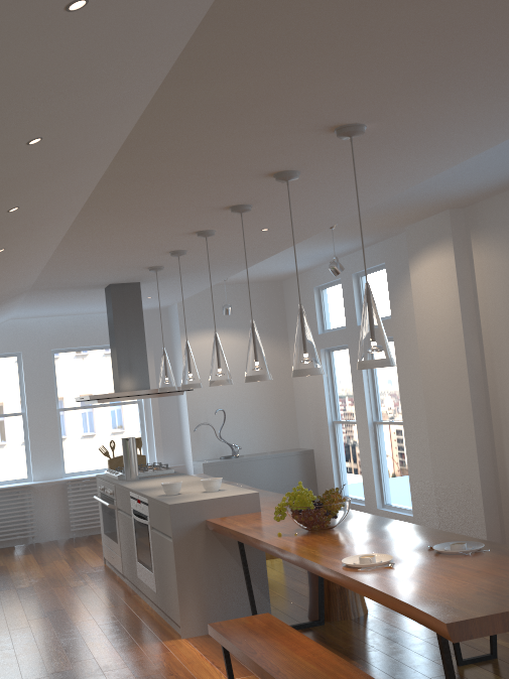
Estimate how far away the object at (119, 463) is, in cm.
836.2
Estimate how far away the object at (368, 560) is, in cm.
386.4
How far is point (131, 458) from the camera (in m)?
7.408
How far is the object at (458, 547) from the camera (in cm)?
394.6
